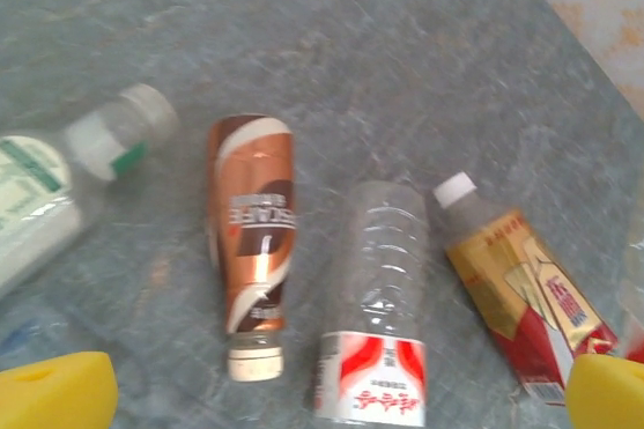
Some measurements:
Right now, the brown bottle near (x=251, y=228) is 7.4 in from the gripper tips.
